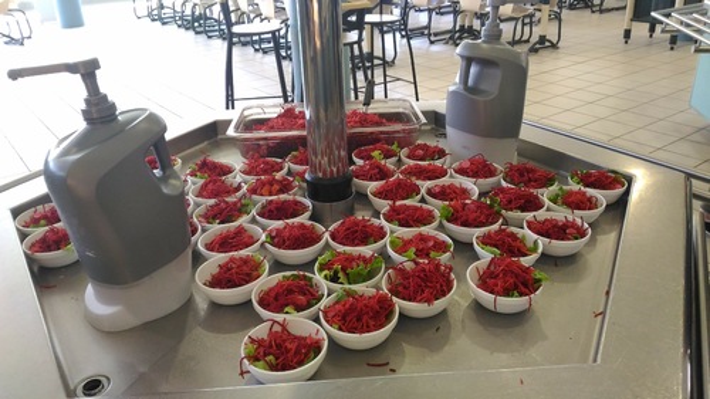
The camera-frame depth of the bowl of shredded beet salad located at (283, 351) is ninety-two centimetres.
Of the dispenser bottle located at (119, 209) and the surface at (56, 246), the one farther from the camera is the surface at (56, 246).
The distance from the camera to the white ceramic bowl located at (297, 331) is ninety-seven centimetres.
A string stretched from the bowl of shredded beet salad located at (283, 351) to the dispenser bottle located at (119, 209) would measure twenty-seven centimetres.
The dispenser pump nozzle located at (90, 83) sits ninety-seven centimetres from the camera.
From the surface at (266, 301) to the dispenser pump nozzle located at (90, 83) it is thirty-six centimetres.
